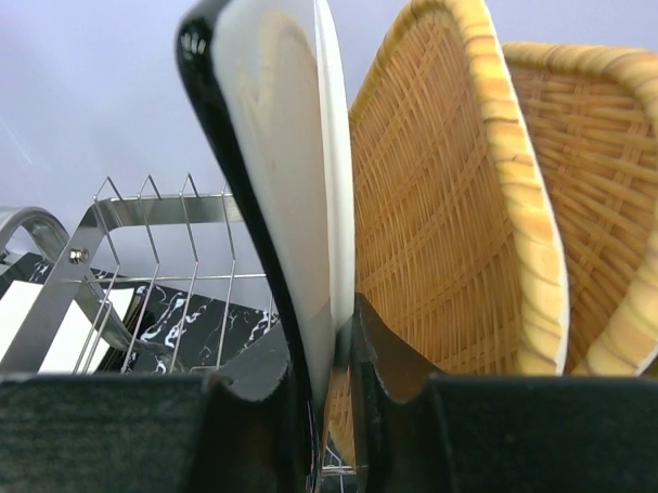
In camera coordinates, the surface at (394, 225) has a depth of 23 cm.
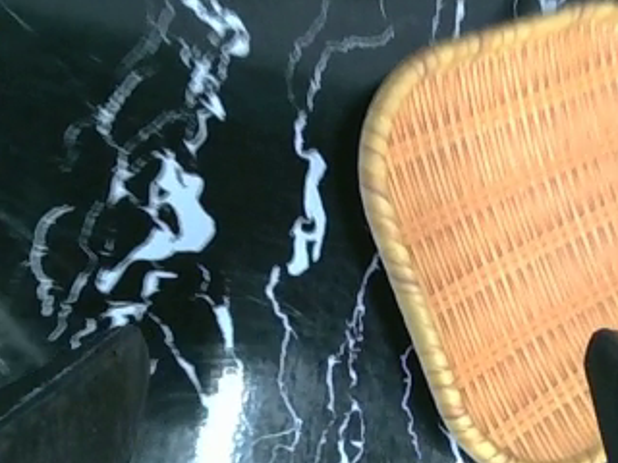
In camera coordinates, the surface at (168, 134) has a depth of 30 cm.
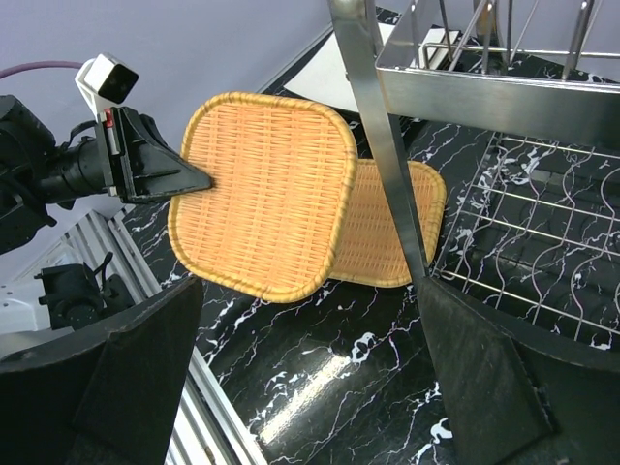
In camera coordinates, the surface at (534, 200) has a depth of 50 cm.
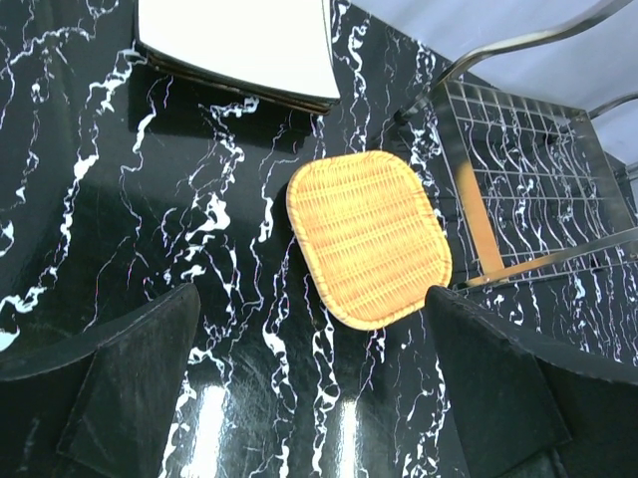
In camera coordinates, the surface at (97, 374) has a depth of 8 cm.
